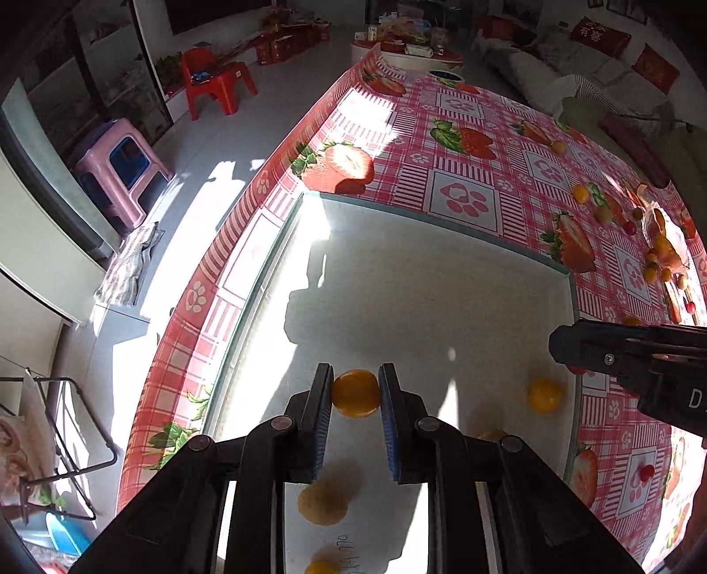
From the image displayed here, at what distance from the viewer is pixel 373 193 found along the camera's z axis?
225mm

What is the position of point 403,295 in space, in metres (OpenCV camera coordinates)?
(0.031, -0.004, 0.180)

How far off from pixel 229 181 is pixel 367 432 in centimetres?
121.3

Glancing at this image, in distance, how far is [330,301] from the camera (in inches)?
6.91

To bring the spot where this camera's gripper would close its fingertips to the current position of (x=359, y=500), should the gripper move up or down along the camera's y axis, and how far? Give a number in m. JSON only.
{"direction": "down", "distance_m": 0.077}

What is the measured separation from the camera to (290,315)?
0.17 metres

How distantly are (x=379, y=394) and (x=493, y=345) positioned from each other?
101mm

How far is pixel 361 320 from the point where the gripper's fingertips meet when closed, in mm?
47

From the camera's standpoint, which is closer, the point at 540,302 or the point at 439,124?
the point at 540,302

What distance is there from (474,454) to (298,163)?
0.761ft

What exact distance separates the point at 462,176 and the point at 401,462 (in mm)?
265

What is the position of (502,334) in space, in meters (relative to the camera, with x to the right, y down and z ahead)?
(0.101, 0.022, 0.170)

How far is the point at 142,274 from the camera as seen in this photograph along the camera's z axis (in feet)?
2.69

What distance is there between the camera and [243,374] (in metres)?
0.15

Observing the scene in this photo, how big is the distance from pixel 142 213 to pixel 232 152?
1.781 ft

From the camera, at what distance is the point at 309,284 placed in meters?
0.18

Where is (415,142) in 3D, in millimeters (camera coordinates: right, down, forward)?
(67, -179, 265)

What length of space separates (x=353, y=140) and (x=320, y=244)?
0.15 metres

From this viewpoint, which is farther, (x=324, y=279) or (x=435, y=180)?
(x=435, y=180)

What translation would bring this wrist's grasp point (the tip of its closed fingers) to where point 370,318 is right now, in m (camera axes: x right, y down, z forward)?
(0.009, -0.024, 0.041)

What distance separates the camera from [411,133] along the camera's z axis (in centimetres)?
27.3

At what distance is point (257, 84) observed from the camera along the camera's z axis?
1.56 meters

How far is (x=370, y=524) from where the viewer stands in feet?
0.39

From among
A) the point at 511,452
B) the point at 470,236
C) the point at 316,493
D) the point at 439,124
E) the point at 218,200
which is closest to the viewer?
the point at 511,452

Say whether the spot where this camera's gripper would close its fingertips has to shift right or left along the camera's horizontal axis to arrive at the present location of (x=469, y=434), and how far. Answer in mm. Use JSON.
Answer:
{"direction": "right", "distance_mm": 69}

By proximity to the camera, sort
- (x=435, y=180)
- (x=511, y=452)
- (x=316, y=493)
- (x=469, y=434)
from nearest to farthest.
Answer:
1. (x=511, y=452)
2. (x=316, y=493)
3. (x=469, y=434)
4. (x=435, y=180)

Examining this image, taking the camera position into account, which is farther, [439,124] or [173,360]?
[439,124]
